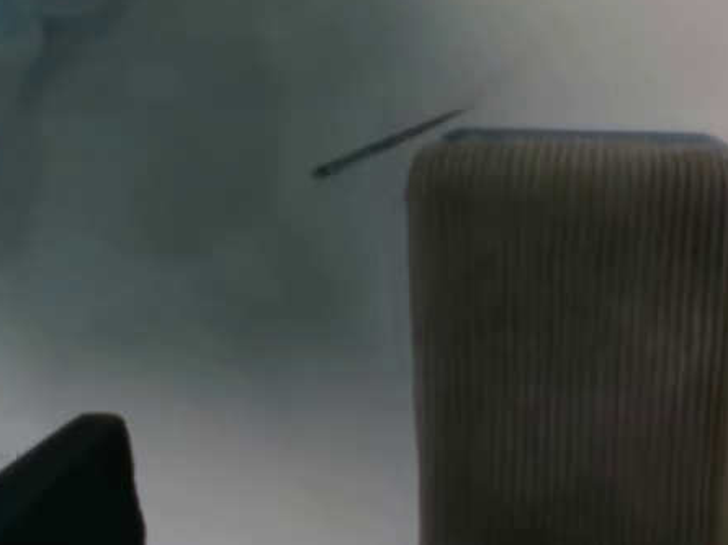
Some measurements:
To line up with the block @ (578, 354), the gripper must shift right.
The forward distance from the fingertips along the gripper's pointing direction to the block @ (578, 354) is 4.7 centimeters.
